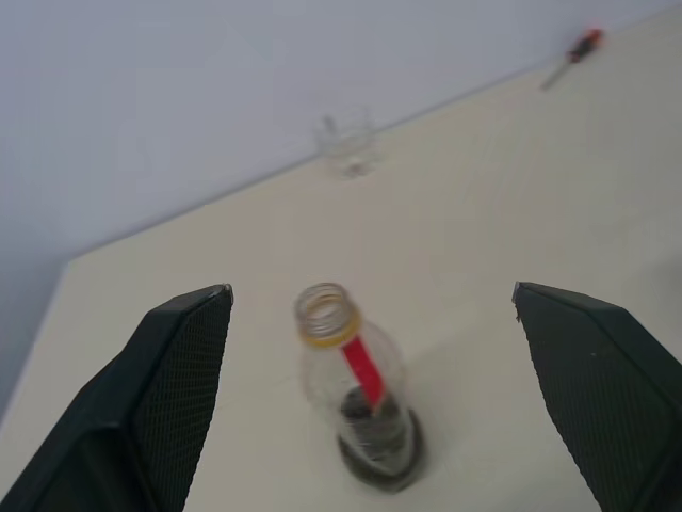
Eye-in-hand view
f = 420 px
> Straight-line distance, the spot at <379, 438> to the spot at <203, 404>, in cm? No need to be exact. Number only.
18
> The spot at <420, 450> vs the spot at <380, 438>: is the first one nearer the camera? True or false?
false
> Assess if the spot at <218, 361> is at a larger distance from the camera than the spot at <379, 438>. True or false?
false
> More than 2.6 centimetres between the camera and the spot at <662, 358>? True or false?
true
> Estimate how far from the lens the spot at <583, 338> is. Use cm. No need to be exact. Number only.
8
> Depth to the spot at <203, 404>, please. Use cm. No need to be exact. Number only.
8
> What is the distance between the spot at <380, 438> and the spot at <420, 450>, measured point to point, in cm? No need to be exact. Number only.
7
